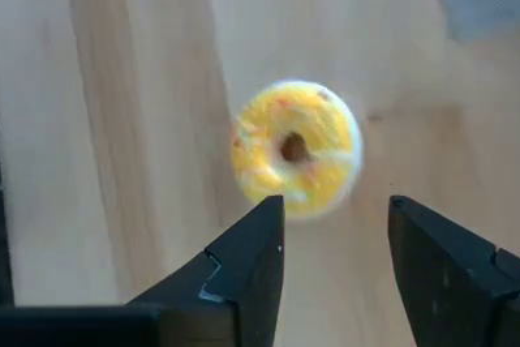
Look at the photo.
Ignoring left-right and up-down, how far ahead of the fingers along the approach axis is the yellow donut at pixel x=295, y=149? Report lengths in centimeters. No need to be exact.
5 cm.
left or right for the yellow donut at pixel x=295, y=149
Left.
